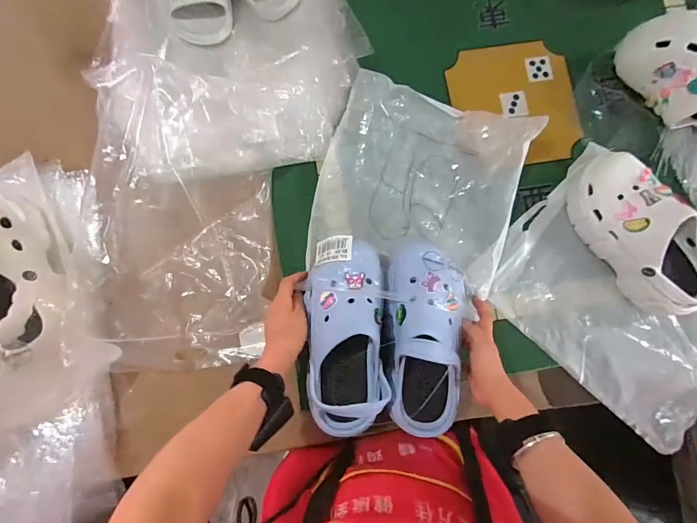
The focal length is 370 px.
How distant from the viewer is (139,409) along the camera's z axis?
0.530m

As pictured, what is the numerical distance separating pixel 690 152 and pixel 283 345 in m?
0.744

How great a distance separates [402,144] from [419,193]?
8.9cm

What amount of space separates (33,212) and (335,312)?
0.484 meters

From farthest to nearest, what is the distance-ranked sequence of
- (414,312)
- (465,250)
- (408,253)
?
(465,250)
(408,253)
(414,312)

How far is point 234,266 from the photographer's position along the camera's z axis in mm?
581

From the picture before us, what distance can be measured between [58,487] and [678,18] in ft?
3.650

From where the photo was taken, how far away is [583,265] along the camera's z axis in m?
0.594

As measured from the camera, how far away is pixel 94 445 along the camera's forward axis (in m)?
0.528

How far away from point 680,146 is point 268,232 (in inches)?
28.14

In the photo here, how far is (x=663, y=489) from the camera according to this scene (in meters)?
0.888

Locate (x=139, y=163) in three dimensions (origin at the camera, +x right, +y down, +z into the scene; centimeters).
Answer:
(-29.7, -14.0, 52.0)

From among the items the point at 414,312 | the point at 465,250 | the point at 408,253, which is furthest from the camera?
the point at 465,250

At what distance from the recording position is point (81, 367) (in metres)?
0.521

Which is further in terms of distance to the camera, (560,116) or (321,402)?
(560,116)

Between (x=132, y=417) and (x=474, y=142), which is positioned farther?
(x=474, y=142)

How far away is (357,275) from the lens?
1.572 feet

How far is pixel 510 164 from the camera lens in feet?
1.864

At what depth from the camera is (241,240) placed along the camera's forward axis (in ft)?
1.902

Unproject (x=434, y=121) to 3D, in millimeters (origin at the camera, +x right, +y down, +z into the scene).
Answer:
(143, -233, 608)

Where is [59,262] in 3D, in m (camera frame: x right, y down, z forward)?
(-0.425, 0.001, 0.537)

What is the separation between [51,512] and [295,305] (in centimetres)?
44.4
